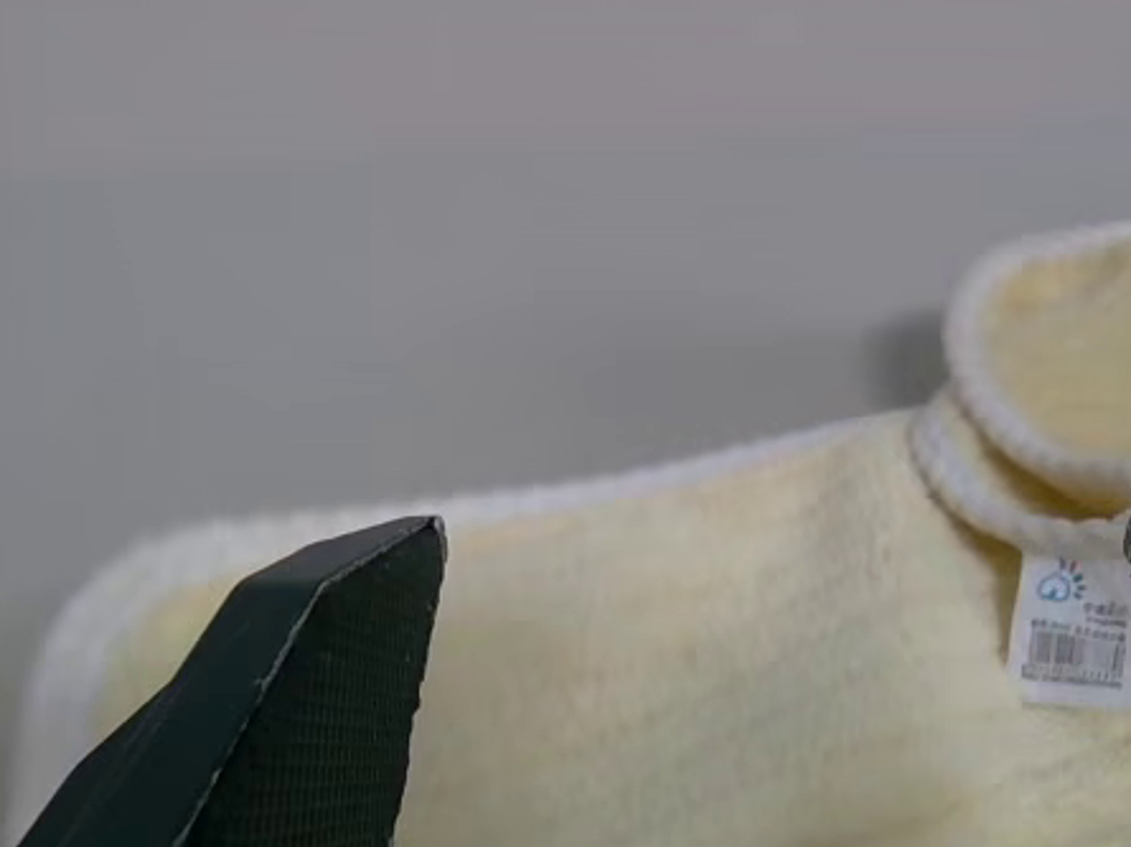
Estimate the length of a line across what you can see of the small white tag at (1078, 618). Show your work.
Physical size ≈ 2.9 cm
Endpoints: (1074, 706), (1082, 561)
Apparent size = sqrt((1082 - 1074)^2 + (706 - 561)^2) = 145 px
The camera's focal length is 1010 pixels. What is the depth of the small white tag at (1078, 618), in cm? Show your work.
Distance = focal length * physical size / apparent size = 1010 * 2.9 / 145 = 20.2 cm
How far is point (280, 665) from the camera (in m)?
0.068
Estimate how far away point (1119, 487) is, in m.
0.209
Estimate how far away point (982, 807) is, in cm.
17.8
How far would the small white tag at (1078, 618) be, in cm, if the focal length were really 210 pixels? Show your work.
Distance = focal length * physical size / apparent size = 210 * 2.9 / 145 = 4.2 cm
